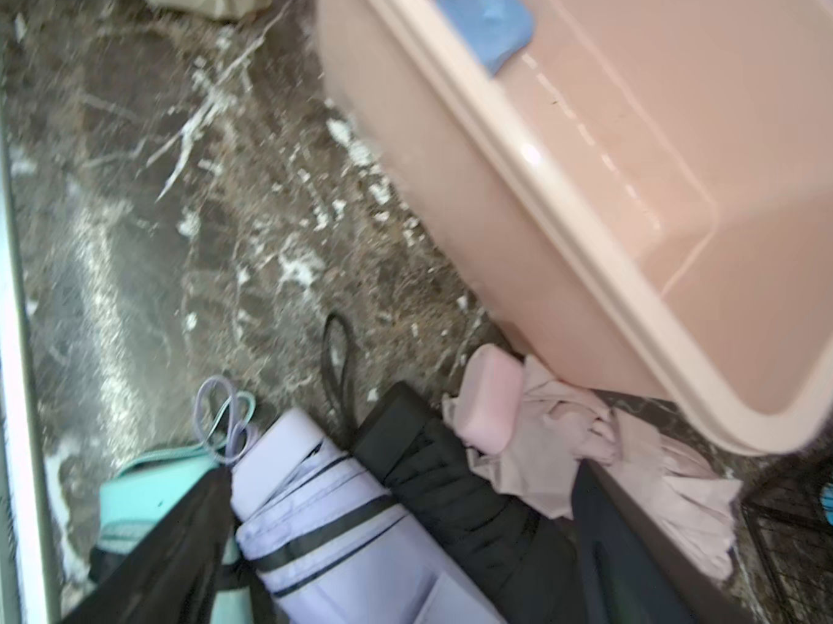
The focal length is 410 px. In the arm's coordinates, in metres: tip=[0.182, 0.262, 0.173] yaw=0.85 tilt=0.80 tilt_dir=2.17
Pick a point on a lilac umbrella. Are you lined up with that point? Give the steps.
Lilac umbrella: pixel (326, 500)
Where the gripper would land if lowered vertically: (331, 441)
Offset right in the picture ≈ -0.002 m
Offset up in the picture ≈ -0.025 m
Picture right, in the arm's axes = (cos(yaw), sin(yaw)) = (cos(0.85), sin(0.85)) = (0.660, 0.751)
Picture up, in the arm's axes = (-sin(yaw), cos(yaw)) = (-0.751, 0.660)
Move = offset right × picture right + offset up × picture up = -0.002 × (0.660, 0.751) + (-0.025) × (-0.751, 0.660) = (0.017, -0.018) m
Goal = tip + move = (0.182, 0.262) + (0.017, -0.018) = (0.199, 0.244) m
Distance to move = √(0.017² + (-0.018)²) = 0.025 m
Lined up (within 0.02 m)? 0.025 ≥ 0.02, so no
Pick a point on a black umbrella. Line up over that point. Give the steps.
Black umbrella: pixel (454, 480)
Where the gripper would land if lowered vertically: (331, 441)
Offset right in the picture ≈ 0.065 m
Offset up in the picture ≈ -0.018 m
Picture right, in the arm's axes = (cos(yaw), sin(yaw)) = (cos(0.85), sin(0.85)) = (0.660, 0.751)
Picture up, in the arm's axes = (-sin(yaw), cos(yaw)) = (-0.751, 0.660)
Move = offset right × picture right + offset up × picture up = 0.065 × (0.660, 0.751) + (-0.018) × (-0.751, 0.660) = (0.056, 0.037) m
Goal = tip + move = (0.182, 0.262) + (0.056, 0.037) = (0.238, 0.299) m
Distance to move = √(0.056² + 0.037²) = 0.067 m
Lined up to begin with (within 0.02 m)? 0.067 ≥ 0.02, so no
